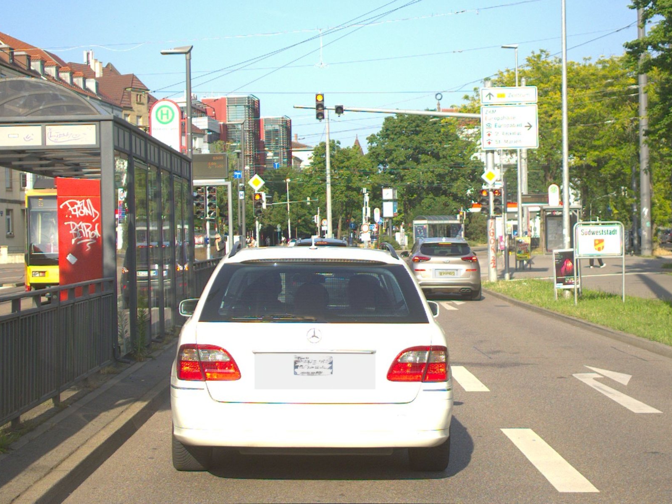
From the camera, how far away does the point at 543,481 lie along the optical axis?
30.4 feet

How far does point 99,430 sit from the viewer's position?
10.7 meters

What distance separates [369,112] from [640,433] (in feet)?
112

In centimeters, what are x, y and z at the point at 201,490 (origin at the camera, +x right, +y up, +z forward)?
(-82, -144, 875)

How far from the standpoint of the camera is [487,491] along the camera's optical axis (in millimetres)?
8829

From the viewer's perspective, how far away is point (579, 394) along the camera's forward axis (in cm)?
1476

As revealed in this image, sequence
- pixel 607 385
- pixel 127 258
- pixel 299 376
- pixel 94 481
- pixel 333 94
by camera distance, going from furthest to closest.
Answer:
pixel 333 94 → pixel 607 385 → pixel 127 258 → pixel 94 481 → pixel 299 376

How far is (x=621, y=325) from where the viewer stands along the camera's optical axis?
78.6 ft

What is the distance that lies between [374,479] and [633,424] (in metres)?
3.81

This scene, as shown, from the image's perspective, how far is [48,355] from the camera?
10.8 metres

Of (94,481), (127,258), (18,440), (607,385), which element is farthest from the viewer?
(607,385)

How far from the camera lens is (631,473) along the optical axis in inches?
382

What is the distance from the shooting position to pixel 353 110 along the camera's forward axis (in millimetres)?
45010

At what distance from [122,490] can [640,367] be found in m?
10.5

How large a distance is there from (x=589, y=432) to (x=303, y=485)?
3.58 m

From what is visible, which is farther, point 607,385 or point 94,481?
point 607,385

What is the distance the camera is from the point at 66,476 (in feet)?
28.0

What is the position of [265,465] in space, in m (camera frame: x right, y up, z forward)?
(-0.41, -1.23, 8.35)

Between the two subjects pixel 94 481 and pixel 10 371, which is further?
pixel 10 371

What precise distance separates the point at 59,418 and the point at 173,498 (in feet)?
8.87

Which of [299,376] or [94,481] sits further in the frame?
[94,481]

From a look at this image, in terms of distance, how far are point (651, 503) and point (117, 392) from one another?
19.8 ft

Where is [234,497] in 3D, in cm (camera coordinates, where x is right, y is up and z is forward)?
(-61, -146, 864)
